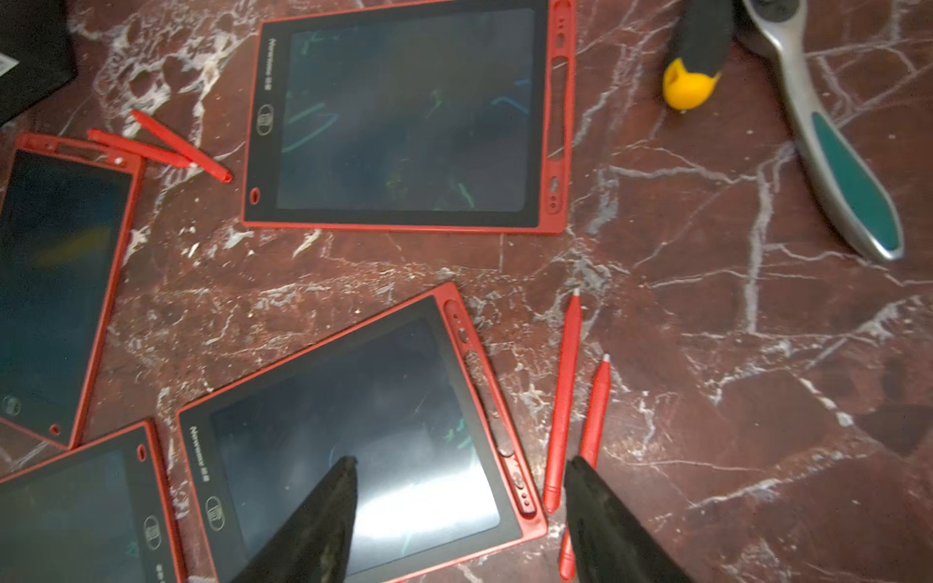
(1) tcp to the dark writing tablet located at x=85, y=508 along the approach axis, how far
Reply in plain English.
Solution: Approx. 8.7cm.
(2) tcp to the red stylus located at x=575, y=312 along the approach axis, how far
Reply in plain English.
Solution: Approx. 10.0cm.
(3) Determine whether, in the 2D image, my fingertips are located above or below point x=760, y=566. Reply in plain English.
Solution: The fingertips appear above point x=760, y=566 in the 2D image.
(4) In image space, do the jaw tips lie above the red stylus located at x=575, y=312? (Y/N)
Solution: N.
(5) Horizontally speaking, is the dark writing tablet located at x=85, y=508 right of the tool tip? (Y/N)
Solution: N
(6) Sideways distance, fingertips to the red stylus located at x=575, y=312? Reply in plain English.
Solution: From here, 6.5cm to the right.
